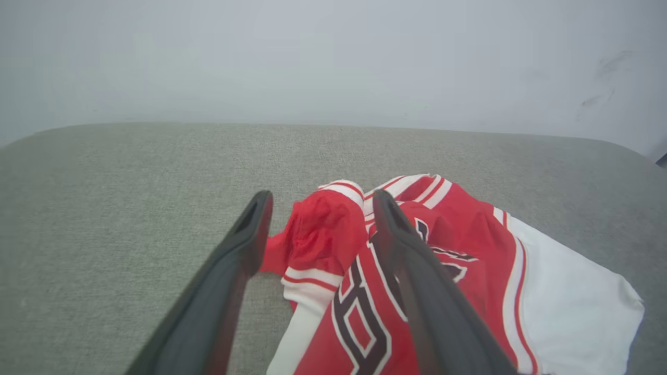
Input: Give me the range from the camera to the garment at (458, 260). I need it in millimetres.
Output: roughly 156 mm
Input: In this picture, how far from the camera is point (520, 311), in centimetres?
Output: roughly 19.0 cm
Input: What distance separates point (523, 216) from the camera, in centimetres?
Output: roughly 27.3 cm
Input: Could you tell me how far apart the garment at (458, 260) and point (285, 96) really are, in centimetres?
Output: roughly 44.8 cm
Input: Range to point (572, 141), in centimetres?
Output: roughly 45.8 cm
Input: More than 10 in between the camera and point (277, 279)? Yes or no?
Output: no
